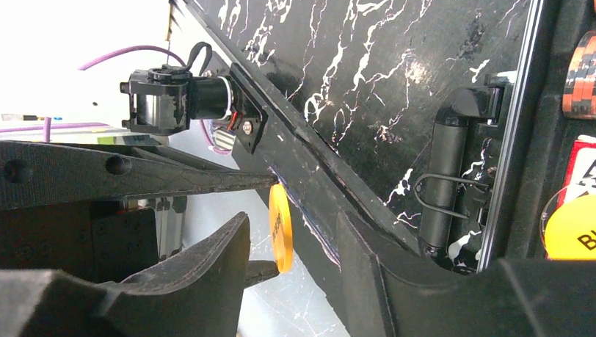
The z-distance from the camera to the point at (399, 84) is 0.262 m.
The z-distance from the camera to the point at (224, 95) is 0.463 m.
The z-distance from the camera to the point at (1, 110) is 0.342 m.
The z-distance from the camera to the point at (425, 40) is 0.240 m.
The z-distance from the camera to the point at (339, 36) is 0.307 m.
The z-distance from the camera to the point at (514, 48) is 0.195 m.
